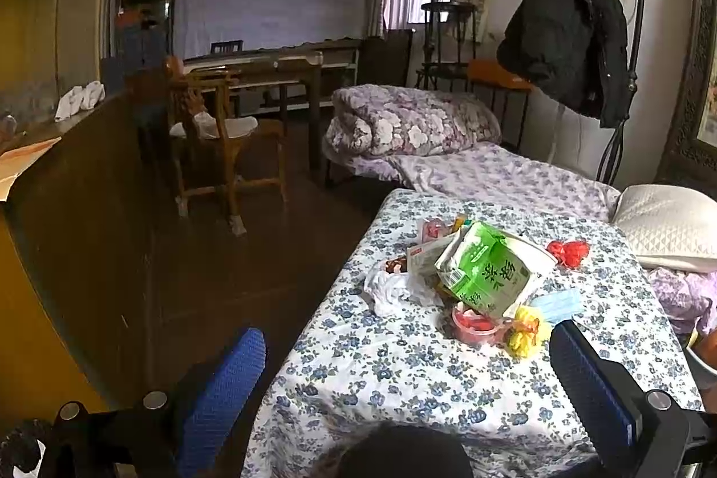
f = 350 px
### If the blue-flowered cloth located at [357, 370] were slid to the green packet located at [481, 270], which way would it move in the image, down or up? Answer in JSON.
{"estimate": "up"}

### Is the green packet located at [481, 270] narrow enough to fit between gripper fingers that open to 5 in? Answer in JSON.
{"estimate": true}

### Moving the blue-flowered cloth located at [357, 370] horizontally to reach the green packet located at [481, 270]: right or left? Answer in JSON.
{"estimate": "right"}

